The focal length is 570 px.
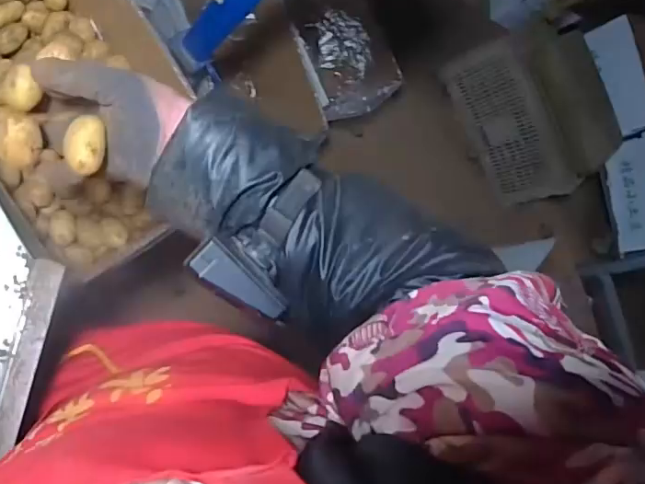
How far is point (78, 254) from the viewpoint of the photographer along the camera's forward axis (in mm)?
715

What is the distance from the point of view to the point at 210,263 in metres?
0.358

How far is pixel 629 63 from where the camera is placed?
5.674 feet

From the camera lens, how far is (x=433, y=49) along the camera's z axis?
1.583 m

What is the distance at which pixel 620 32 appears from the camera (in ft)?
5.567
